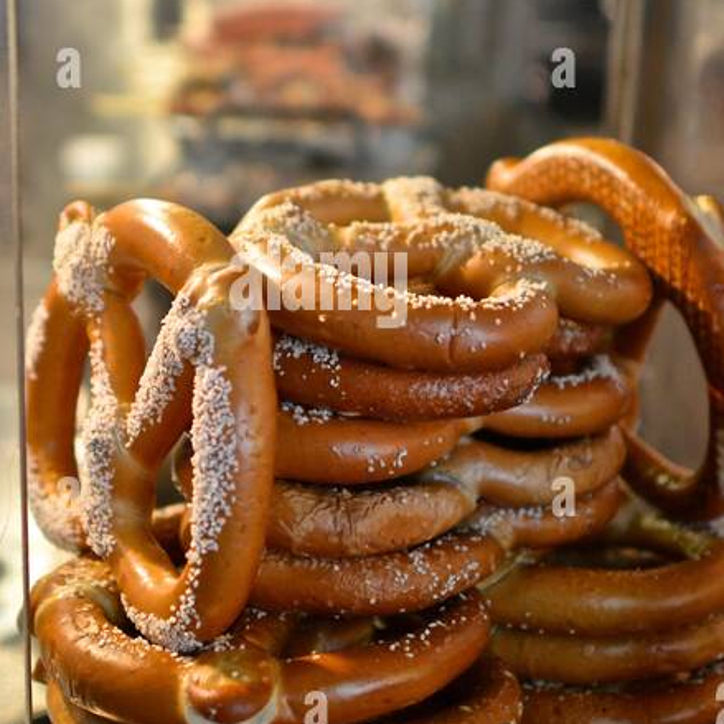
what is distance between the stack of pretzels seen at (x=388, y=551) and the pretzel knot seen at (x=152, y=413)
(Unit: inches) 3.7 inches
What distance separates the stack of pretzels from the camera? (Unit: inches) 23.1 inches
